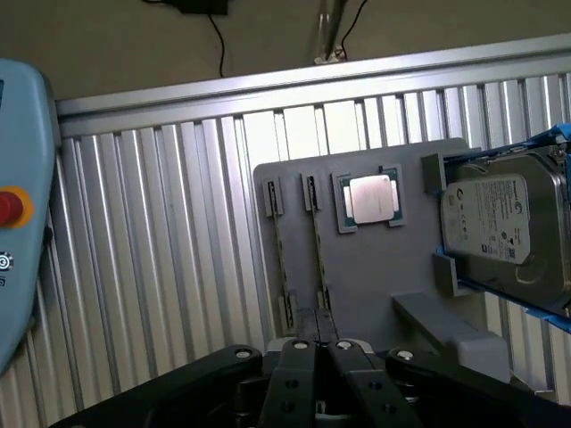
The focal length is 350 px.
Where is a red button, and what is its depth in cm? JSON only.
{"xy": [18, 214], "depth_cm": 30.1}
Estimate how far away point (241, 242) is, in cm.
34.7
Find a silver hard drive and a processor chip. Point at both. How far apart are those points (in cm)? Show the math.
Silver hard drive: at (504, 227), depth ≈ 23.9 cm
Processor chip: at (370, 200), depth ≈ 32.4 cm
Gap across the image ≈ 7.6 cm
Depth gap = 32.4 - 23.9 = 8.5 cm
Total distance = sqrt(gap across the image^2 + depth gap^2) = sqrt(7.6^2 + 8.5^2) = 11.4 cm
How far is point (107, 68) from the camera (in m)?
1.193
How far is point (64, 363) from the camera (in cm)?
35.2
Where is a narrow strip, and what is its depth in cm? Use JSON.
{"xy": [279, 250], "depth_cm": 33.7}
